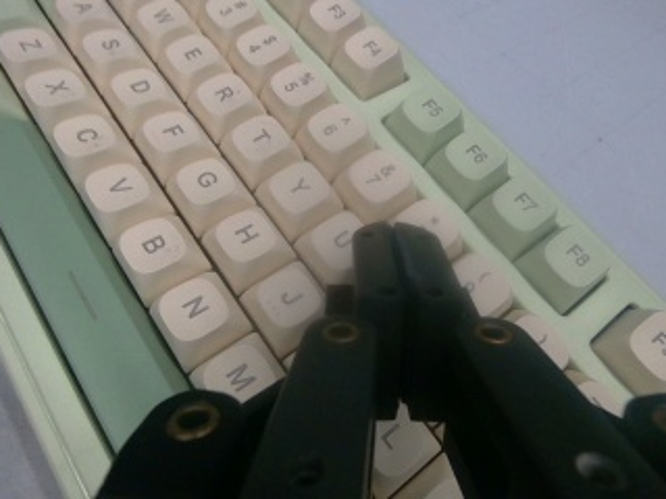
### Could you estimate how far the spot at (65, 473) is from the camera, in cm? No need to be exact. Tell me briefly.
It's roughly 9 cm from the lens.

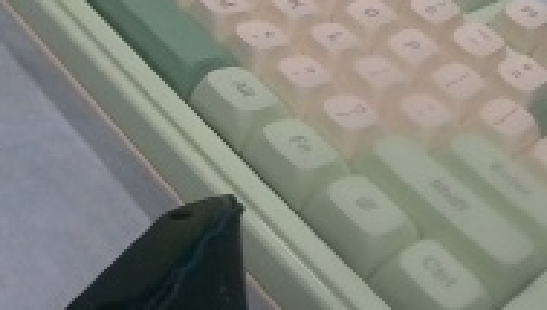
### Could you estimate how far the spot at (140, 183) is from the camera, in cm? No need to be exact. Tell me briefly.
It's roughly 18 cm from the lens.

